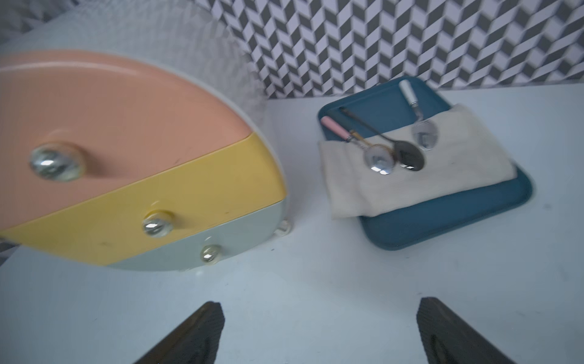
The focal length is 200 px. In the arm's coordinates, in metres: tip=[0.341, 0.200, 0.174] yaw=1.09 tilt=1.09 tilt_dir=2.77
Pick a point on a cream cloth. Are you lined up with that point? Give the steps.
Cream cloth: pixel (443, 167)
Where the gripper would land if it went straight down: (339, 328)
Gap right in the picture ≈ 0.163 m
Gap up in the picture ≈ 0.181 m
Picture right, in the arm's axes = (cos(yaw), sin(yaw)) = (cos(1.09), sin(1.09)) = (0.462, 0.887)
Picture up, in the arm's axes = (-sin(yaw), cos(yaw)) = (-0.887, 0.462)
Move = gap right * picture right + gap up * picture up = 0.163 * (0.462, 0.887) + 0.181 * (-0.887, 0.462) = (-0.085, 0.228) m
New position = tip + move = (0.341, 0.200) + (-0.085, 0.228) = (0.256, 0.428) m
Distance to move = sqrt((-0.085)^2 + 0.228^2) = 0.243 m
Lined up (within 0.02 m)? 0.243 >= 0.02, so no
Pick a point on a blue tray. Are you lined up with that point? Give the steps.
Blue tray: pixel (443, 213)
Where the gripper would land if it went straight down: (339, 328)
Gap right in the picture ≈ 0.144 m
Gap up in the picture ≈ 0.118 m
Picture right, in the arm's axes = (cos(yaw), sin(yaw)) = (cos(1.09), sin(1.09)) = (0.462, 0.887)
Picture up, in the arm's axes = (-sin(yaw), cos(yaw)) = (-0.887, 0.462)
Move = gap right * picture right + gap up * picture up = 0.144 * (0.462, 0.887) + 0.118 * (-0.887, 0.462) = (-0.038, 0.182) m
New position = tip + move = (0.341, 0.200) + (-0.038, 0.182) = (0.303, 0.382) m
Distance to move = sqrt((-0.038)^2 + 0.182^2) = 0.186 m
Lined up (within 0.02 m)? 0.186 >= 0.02, so no
